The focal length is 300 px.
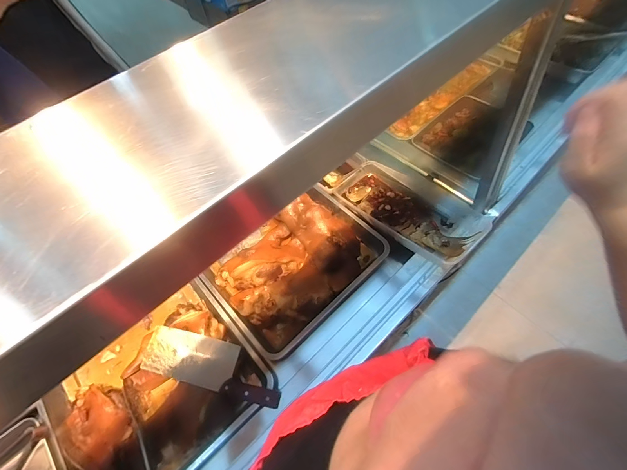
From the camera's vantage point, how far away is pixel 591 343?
1257 millimetres

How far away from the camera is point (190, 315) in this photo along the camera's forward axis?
26.37 inches

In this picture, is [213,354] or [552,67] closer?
[213,354]

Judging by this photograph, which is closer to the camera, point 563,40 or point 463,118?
point 463,118

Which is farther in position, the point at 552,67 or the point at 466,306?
the point at 466,306

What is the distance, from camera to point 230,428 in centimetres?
57.2

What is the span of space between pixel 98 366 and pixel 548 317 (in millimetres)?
1614

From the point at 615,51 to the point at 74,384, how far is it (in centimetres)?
185.1

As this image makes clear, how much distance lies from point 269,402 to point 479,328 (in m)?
1.198

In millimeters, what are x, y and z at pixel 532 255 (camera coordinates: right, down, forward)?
(924, 89, 1277)

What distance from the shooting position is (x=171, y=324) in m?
0.662

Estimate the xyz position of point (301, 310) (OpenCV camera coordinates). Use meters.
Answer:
(-0.027, 0.170, 0.680)

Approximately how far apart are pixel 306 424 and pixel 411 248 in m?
0.492

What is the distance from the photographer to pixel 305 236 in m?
0.786

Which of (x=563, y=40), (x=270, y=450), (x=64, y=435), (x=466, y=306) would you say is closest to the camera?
(x=270, y=450)

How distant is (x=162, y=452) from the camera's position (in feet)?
1.933

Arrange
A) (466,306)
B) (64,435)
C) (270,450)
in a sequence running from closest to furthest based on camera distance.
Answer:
(270,450), (64,435), (466,306)

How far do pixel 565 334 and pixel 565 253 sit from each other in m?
0.395

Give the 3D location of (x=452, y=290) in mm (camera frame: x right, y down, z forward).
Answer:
(662, 263, 1436)

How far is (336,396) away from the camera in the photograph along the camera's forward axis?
31.0cm

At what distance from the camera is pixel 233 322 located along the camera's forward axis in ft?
2.199

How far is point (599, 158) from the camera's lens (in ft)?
0.923

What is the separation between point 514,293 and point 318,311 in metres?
1.113
